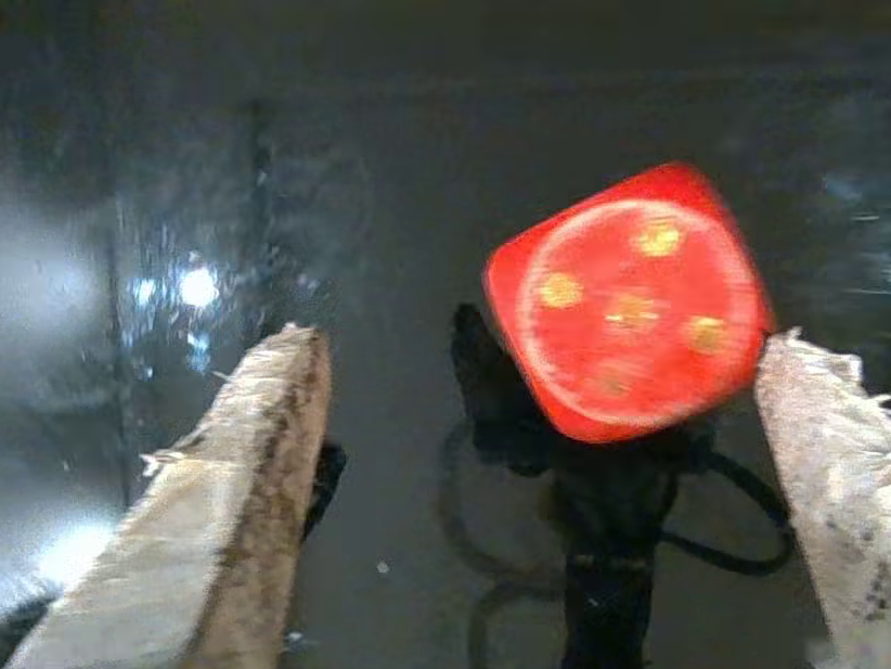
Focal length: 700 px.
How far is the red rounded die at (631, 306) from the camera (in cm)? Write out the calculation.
True size ≈ 5.0 cm
Endpoints: (577, 204), (689, 416)
Apparent size = √((689 - 577)² + (416 - 204)²) = 240 px
Depth = focal length × true size / apparent size = 700 × 5.0 / 240 = 14.6 cm
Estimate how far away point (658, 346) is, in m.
0.144
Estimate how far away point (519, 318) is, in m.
0.150
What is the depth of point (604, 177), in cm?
18.9
